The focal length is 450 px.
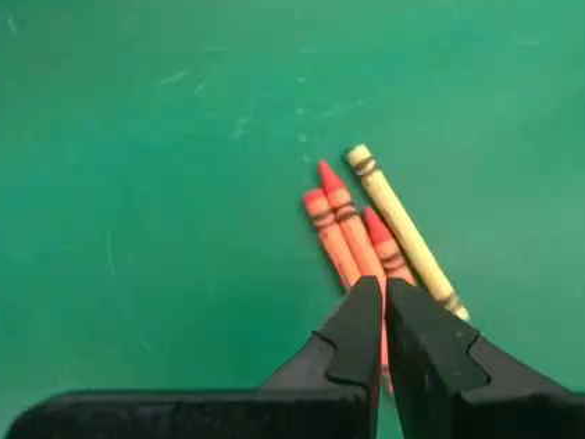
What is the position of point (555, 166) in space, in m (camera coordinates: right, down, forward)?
(0.112, -0.023, 0.180)

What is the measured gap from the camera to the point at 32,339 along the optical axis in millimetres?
159

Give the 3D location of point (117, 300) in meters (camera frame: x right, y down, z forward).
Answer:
(-0.060, 0.028, 0.162)

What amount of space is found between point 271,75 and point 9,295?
0.119 meters

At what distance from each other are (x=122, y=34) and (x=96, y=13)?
1.2cm

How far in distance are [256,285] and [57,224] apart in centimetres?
7.1

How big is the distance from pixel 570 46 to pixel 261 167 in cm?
14.9

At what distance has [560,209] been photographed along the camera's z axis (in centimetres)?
17.8

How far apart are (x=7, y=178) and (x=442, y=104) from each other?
0.536 ft

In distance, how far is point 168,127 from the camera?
0.171 meters

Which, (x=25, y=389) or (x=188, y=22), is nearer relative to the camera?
(x=25, y=389)

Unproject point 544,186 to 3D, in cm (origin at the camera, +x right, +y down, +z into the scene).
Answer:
(10.6, -1.4, 17.9)

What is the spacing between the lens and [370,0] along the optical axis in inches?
7.23

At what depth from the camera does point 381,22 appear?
0.183m

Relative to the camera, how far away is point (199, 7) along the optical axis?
0.178 meters

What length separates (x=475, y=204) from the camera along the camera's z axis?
17.6 centimetres

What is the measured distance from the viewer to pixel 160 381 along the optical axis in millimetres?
160

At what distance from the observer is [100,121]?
0.558 feet

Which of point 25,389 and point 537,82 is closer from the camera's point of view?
point 25,389

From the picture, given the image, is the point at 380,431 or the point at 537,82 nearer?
the point at 380,431

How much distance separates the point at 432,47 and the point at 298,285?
113 mm
